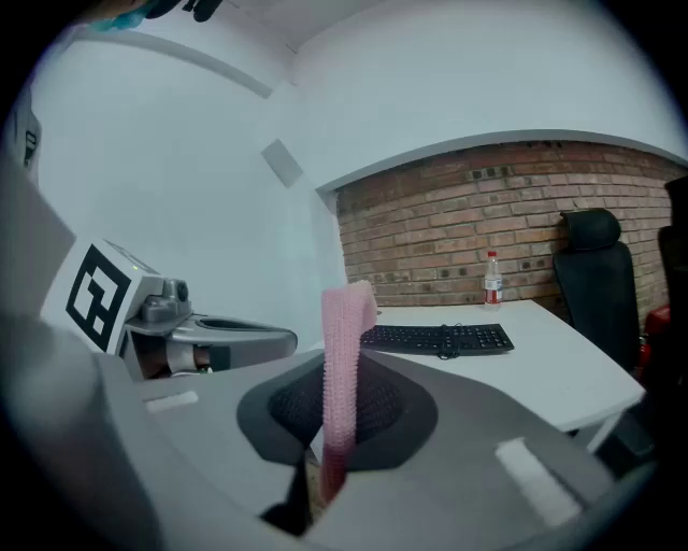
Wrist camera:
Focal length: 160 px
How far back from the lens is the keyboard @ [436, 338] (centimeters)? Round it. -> About 38 centimeters.
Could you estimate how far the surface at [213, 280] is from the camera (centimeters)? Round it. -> 48 centimeters, roughly.
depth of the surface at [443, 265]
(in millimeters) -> About 653 millimeters.
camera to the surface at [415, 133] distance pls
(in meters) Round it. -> Approximately 0.51 meters.
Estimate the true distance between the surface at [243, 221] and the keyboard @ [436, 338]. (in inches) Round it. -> 32 inches
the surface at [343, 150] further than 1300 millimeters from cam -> No
